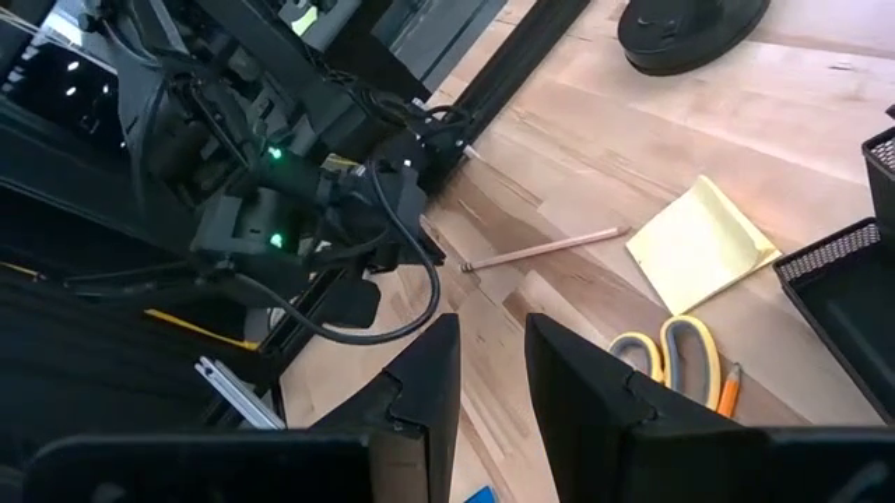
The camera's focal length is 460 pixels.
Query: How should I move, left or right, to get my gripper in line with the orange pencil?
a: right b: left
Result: a
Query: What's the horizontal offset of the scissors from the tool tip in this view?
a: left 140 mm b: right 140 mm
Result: b
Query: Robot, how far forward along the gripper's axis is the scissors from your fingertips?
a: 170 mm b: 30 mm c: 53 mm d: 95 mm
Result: a
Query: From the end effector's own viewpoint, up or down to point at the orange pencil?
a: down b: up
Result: a
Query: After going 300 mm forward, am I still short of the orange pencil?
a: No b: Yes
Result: a
